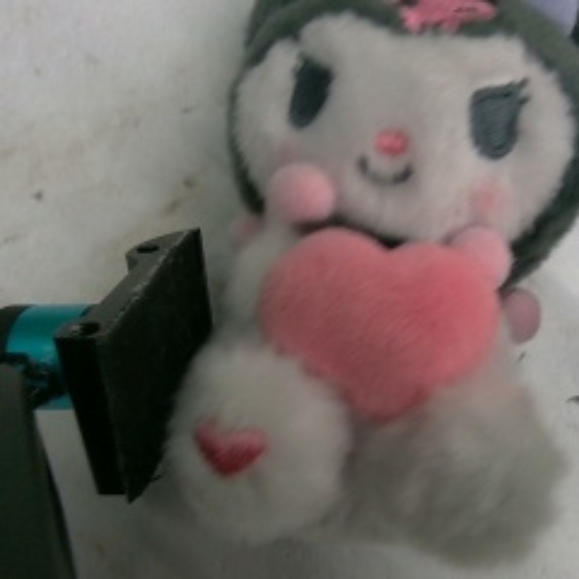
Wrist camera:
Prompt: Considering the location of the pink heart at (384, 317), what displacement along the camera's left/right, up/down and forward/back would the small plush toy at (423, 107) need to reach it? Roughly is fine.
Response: left: 1 cm, then down: 3 cm, then back: 1 cm

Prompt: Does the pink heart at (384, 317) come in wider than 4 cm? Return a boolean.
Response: false

